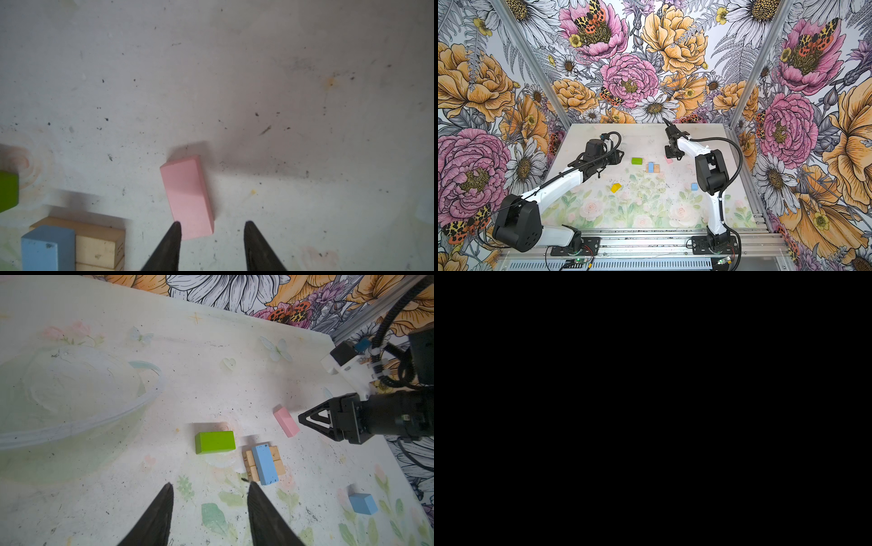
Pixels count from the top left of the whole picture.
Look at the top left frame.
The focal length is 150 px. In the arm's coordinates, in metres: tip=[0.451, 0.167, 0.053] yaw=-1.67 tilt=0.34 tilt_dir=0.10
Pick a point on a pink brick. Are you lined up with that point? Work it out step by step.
Pink brick: pixel (188, 197)
Going straight down, the gripper lands at: (214, 198)
Gap right in the picture ≈ -0.019 m
Gap up in the picture ≈ 0.008 m
Picture right, in the arm's axes = (cos(yaw), sin(yaw)) = (cos(-1.67), sin(-1.67)) = (-0.099, -0.995)
Picture up, in the arm's axes = (-sin(yaw), cos(yaw)) = (0.995, -0.099)
Move = gap right × picture right + gap up × picture up = -0.019 × (-0.099, -0.995) + 0.008 × (0.995, -0.099) = (0.010, 0.018) m
Goal = tip + move = (0.451, 0.167) + (0.010, 0.018) = (0.461, 0.185) m
Length of the move = √(0.010² + 0.018²) = 0.021 m
Lined up (within 0.02 m)? 0.021 ≥ 0.02, so no
